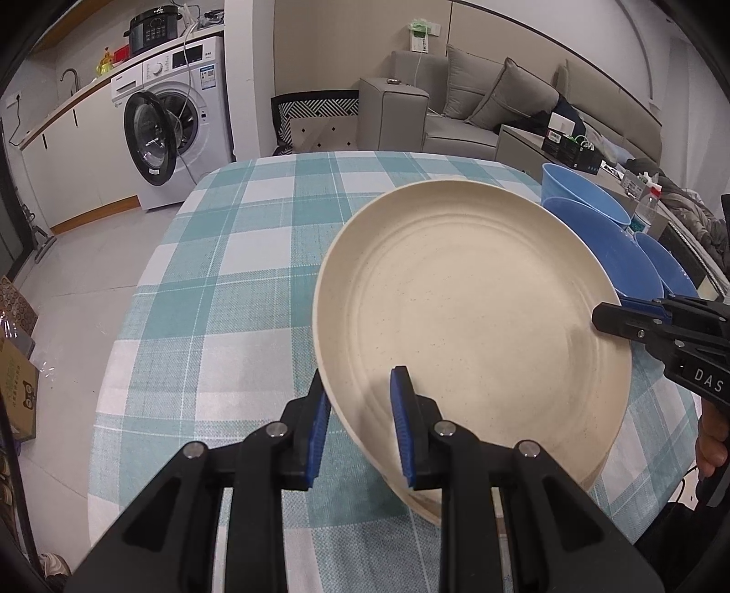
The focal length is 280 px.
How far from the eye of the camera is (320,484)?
146mm

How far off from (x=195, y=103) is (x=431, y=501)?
1.442 meters

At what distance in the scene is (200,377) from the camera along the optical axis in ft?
0.609

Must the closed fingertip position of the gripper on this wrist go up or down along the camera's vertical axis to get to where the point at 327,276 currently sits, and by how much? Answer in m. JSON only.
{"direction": "up", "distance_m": 0.047}

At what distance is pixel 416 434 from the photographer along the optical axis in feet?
0.252

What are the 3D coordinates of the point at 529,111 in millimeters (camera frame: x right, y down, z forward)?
(861, -989, 1001)

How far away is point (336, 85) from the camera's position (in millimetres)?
1335

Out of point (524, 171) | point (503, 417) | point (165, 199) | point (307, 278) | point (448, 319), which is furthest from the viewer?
point (165, 199)

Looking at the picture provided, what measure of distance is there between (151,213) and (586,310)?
177.8cm

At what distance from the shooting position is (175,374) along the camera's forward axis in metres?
0.184

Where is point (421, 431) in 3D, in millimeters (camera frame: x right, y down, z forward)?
(18, 39, 78)

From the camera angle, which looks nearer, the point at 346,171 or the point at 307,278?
the point at 307,278

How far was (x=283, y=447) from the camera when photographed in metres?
0.072

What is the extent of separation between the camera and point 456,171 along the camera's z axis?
0.469 metres

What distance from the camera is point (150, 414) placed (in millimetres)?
158

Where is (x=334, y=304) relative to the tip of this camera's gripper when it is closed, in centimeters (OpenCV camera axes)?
(-1.3, -3.4, 0.4)

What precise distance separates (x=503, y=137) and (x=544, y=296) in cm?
92.2

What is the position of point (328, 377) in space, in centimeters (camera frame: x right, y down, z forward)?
(-1.4, 3.0, 10.8)

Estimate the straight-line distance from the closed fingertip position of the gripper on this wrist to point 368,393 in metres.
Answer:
0.009

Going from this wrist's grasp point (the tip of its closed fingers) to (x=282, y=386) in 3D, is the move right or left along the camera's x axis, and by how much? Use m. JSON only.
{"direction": "left", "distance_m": 0.058}

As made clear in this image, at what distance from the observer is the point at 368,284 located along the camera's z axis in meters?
0.153

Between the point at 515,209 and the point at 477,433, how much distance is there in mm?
152

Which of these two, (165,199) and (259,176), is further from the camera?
(165,199)

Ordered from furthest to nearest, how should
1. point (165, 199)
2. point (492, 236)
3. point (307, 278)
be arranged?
point (165, 199), point (307, 278), point (492, 236)

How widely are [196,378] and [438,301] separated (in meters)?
0.185

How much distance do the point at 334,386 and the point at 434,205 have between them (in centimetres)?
13.3

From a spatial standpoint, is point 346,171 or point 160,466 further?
point 346,171
